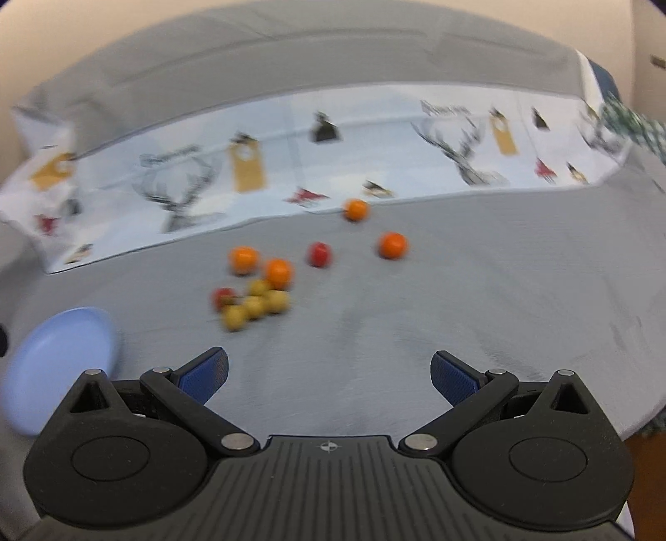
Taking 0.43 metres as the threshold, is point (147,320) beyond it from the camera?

no

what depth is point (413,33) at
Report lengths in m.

0.518 metres

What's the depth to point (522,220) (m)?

0.473 metres

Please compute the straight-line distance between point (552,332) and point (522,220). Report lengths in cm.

27.0 centimetres

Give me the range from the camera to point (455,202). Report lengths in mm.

528 millimetres

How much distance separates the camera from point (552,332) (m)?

0.281 metres

